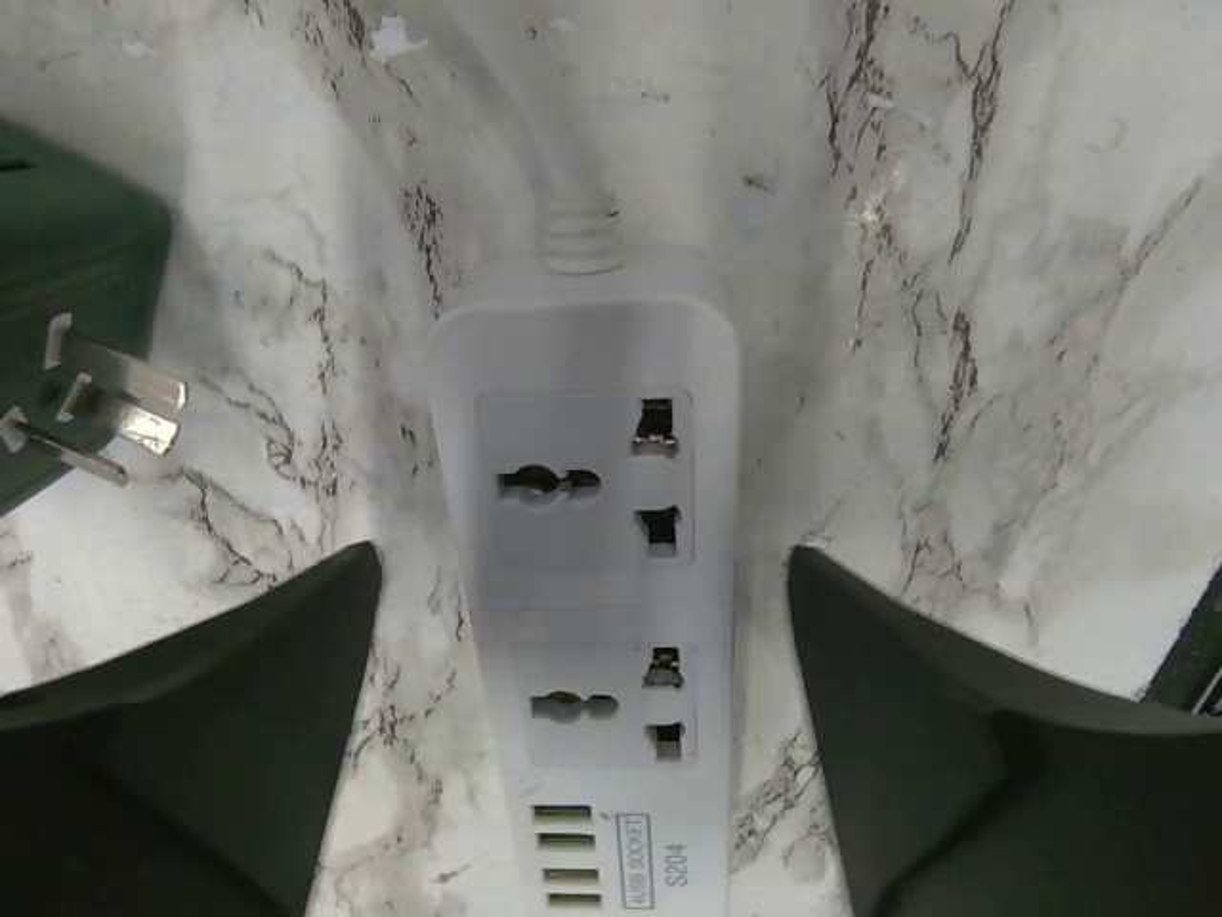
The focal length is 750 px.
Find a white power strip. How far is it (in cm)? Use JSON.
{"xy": [583, 650], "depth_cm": 14.2}
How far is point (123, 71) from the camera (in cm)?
12.6
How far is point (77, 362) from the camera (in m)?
0.12
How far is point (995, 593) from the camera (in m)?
0.17
